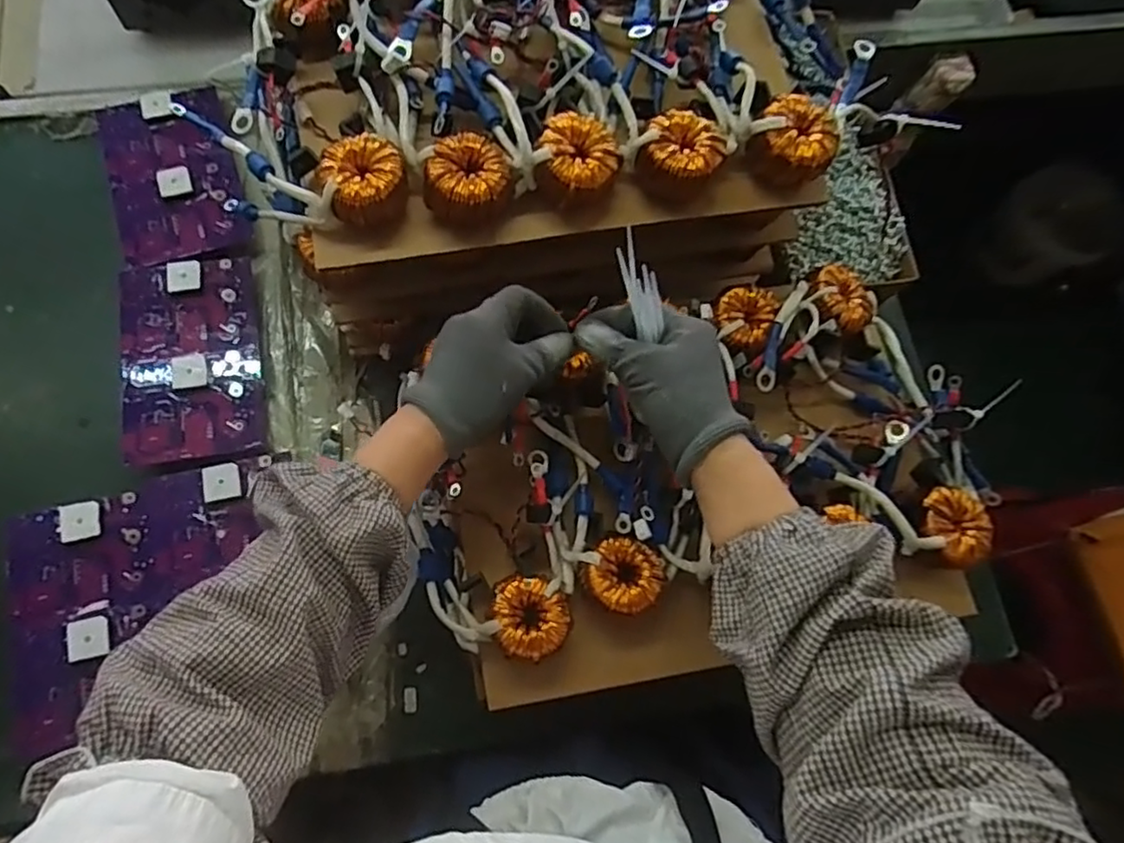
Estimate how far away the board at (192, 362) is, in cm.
61.0
